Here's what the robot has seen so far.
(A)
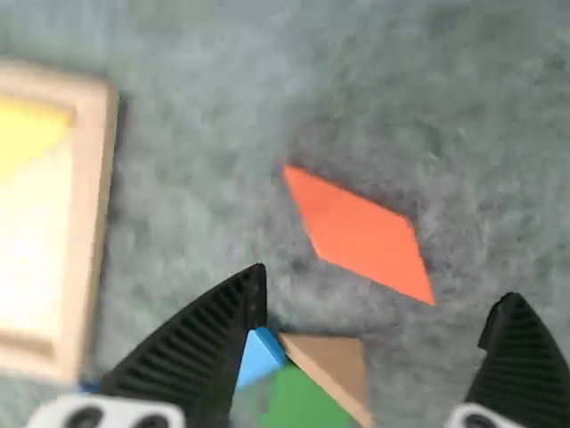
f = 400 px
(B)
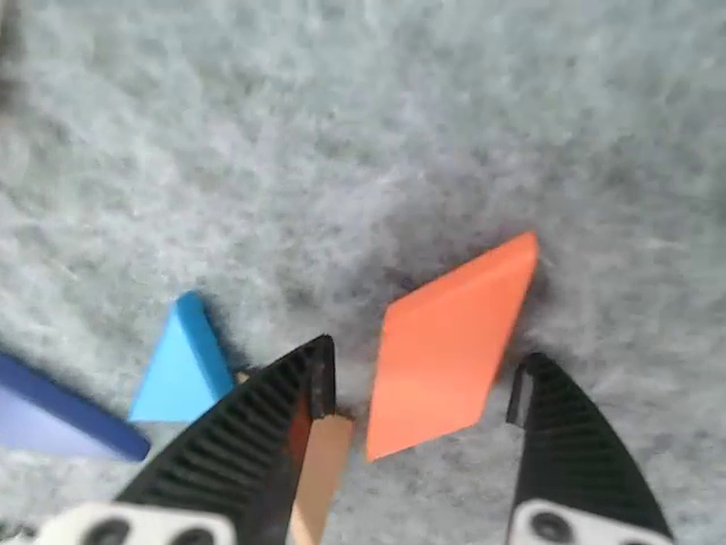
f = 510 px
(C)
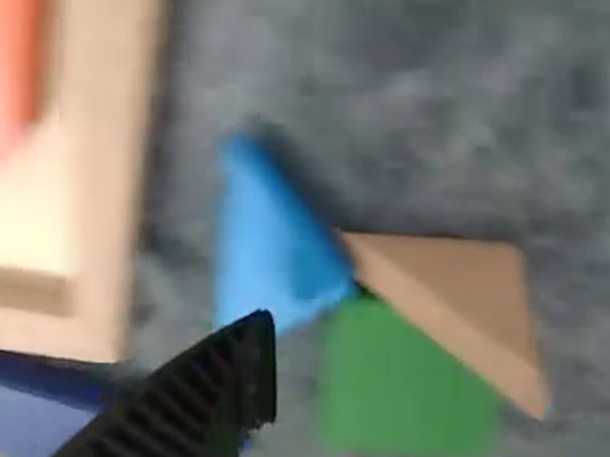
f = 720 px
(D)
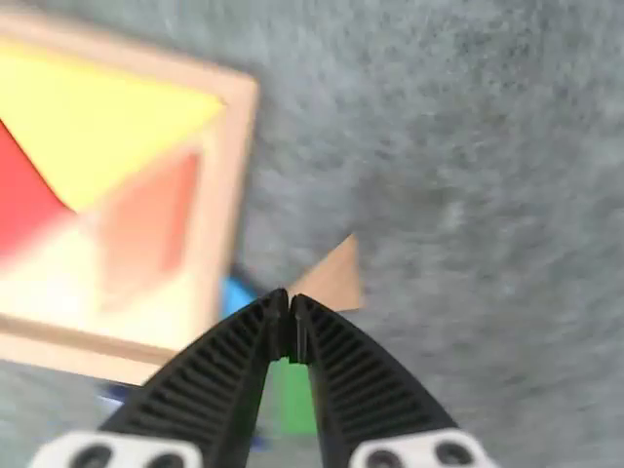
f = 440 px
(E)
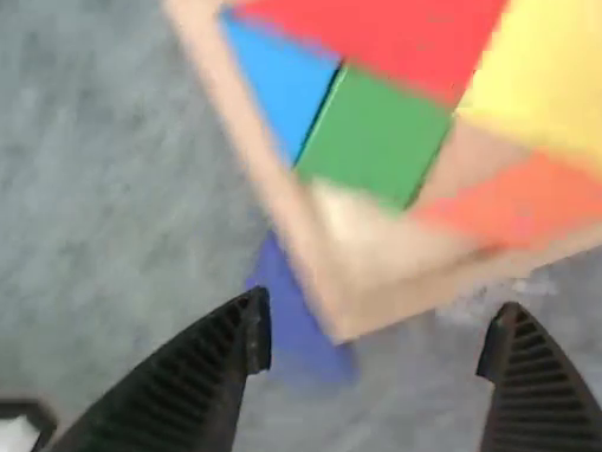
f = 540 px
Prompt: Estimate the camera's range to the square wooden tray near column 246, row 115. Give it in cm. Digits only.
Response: 15.7

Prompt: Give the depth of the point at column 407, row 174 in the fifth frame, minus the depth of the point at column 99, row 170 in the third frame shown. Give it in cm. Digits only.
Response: 3.1

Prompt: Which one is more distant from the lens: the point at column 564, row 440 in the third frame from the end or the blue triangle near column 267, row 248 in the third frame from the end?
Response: point at column 564, row 440 in the third frame from the end

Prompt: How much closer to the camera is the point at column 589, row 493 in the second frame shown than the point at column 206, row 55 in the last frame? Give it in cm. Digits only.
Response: 6.6

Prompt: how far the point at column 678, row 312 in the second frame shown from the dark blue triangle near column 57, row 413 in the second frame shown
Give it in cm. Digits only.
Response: 17.5

